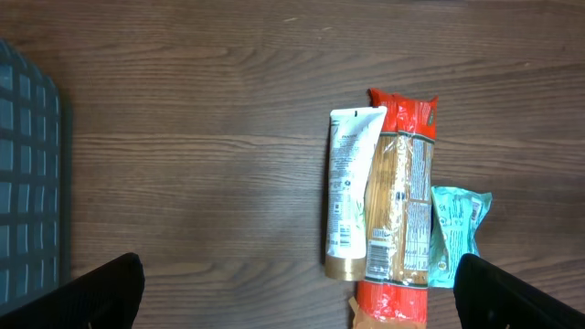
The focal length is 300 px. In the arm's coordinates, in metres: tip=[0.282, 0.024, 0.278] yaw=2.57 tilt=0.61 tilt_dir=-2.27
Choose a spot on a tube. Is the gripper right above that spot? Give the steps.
Tube: pixel (356, 122)
Where the gripper would land: (272, 225)
Offset right in the image ≈ 0.101 m
Offset up in the image ≈ 0.129 m
Image right, in the arm's axes = (cos(yaw), sin(yaw)) = (cos(2.57), sin(2.57)) = (-0.841, 0.541)
Image up, in the arm's axes = (-sin(yaw), cos(yaw)) = (-0.541, -0.841)
Move = offset right × image right + offset up × image up = 0.101 × (-0.841, 0.541) + 0.129 × (-0.541, -0.841) = (-0.155, -0.054) m
Goal = tip + move = (0.282, 0.024) + (-0.155, -0.054) = (0.127, -0.030) m
Distance to move = √((-0.155)² + (-0.054)²) = 0.164 m
Lined up (within 0.02 m)? 0.164 ≥ 0.02, so no
